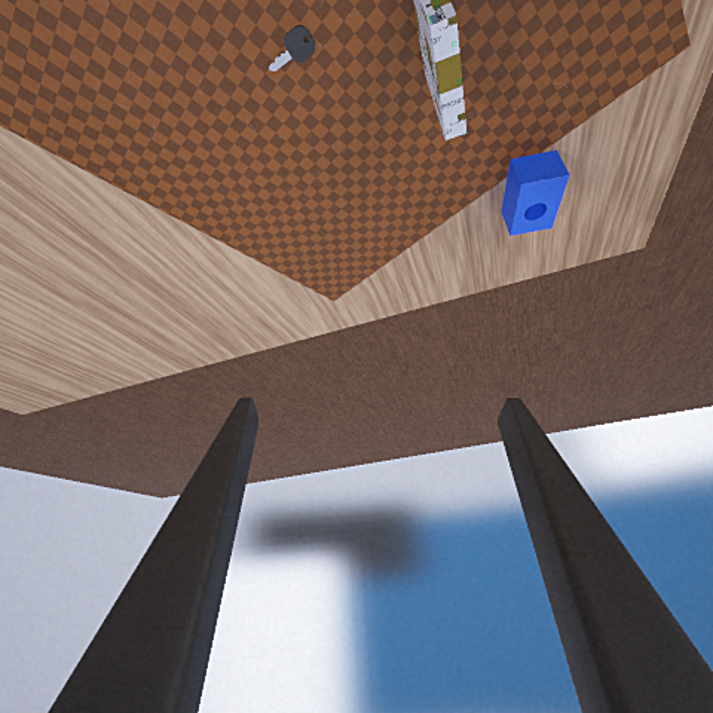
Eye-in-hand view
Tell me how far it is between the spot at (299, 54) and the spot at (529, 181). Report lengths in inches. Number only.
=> 9
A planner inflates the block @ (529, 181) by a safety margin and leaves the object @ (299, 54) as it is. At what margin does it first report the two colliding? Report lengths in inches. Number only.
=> 8
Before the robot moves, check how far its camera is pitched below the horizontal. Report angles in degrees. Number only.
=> 30
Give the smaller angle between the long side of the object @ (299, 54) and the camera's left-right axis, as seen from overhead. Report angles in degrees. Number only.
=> 31
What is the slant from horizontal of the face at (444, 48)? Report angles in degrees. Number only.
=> 0
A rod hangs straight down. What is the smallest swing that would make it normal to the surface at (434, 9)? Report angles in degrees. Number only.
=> 90
